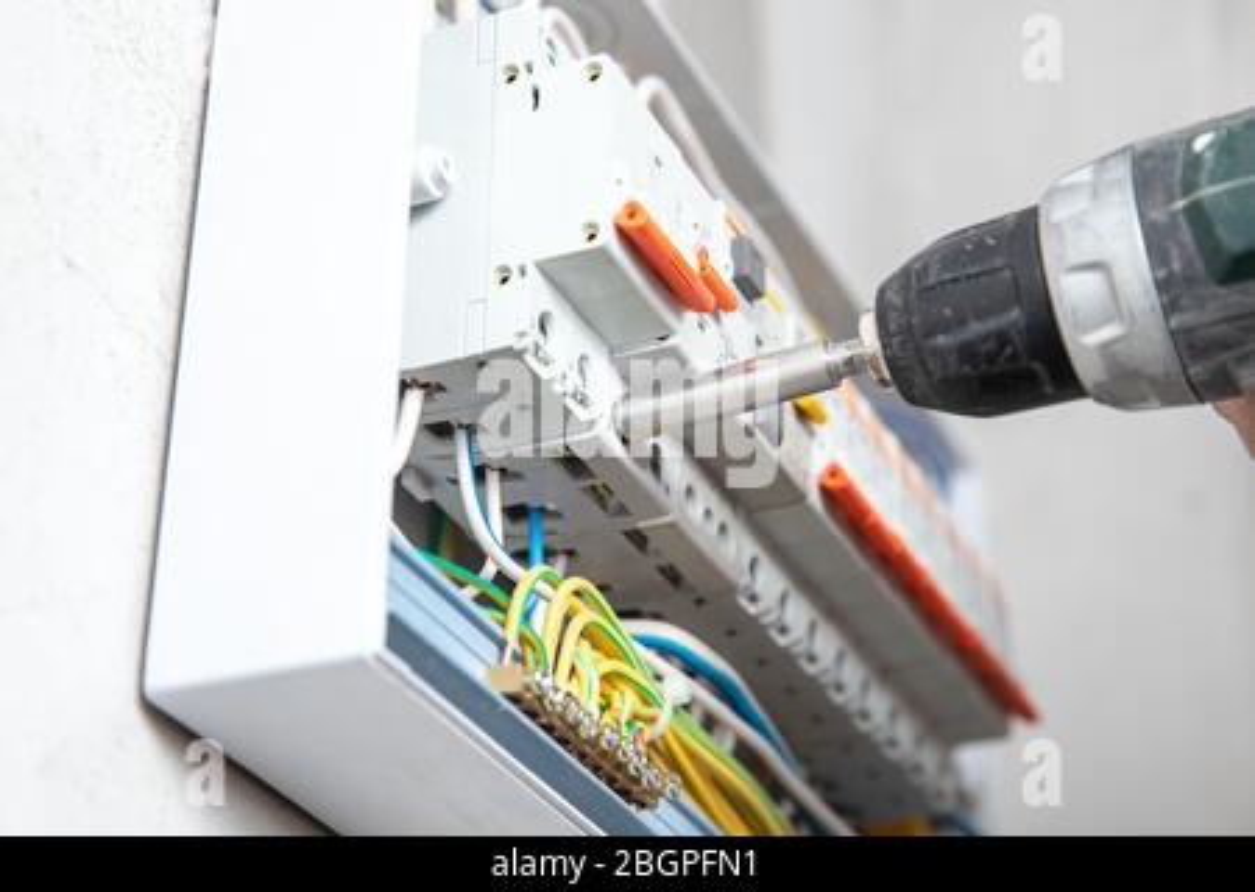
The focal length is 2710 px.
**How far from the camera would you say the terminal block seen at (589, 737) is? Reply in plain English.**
It's roughly 26.7 inches from the lens.

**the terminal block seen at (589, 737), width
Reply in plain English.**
Probably around 0.4 inches.

